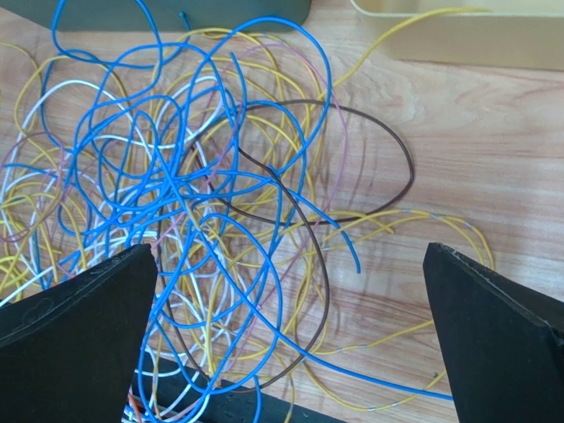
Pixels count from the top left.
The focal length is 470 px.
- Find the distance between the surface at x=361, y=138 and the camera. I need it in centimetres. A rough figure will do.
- Its depth is about 25cm.
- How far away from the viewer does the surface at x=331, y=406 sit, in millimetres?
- Depth: 248mm.
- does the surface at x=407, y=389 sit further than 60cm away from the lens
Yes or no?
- No.
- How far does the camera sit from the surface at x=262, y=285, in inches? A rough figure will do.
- I'd say 10in.
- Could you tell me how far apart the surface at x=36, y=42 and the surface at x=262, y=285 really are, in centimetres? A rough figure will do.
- Estimated: 25cm.
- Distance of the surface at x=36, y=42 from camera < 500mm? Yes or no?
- Yes.
